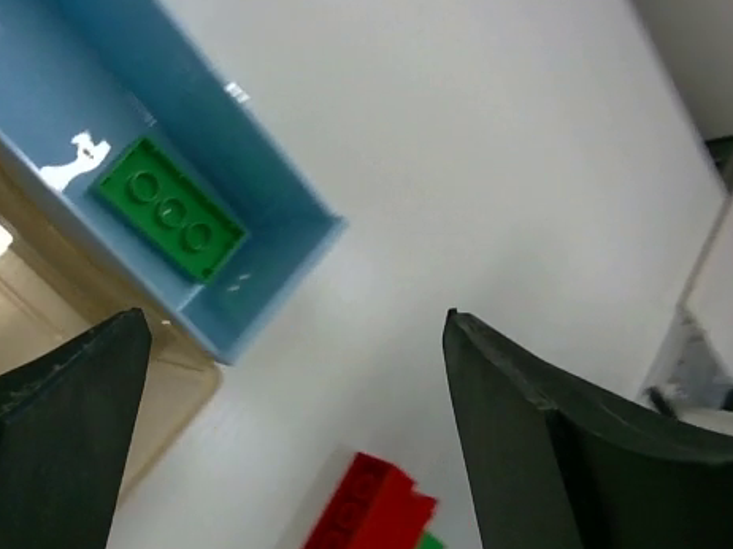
How far into the scene is the surface at (224, 27), counting from the camera?
About 0.297 m
Quick one: depth of the surface at (617, 243)?
About 0.491 m
Could you check which is nearer to the camera, the surface at (294, 386) or the surface at (43, 427)?
The surface at (43, 427)
Distance from the surface at (224, 27) to the surface at (326, 516)?
About 0.251 m
Looking at this photo, what's the depth of the surface at (326, 516)?
About 0.322 m
Which is closer to the camera if you compare the surface at (248, 240) and the surface at (489, 146)?
The surface at (248, 240)
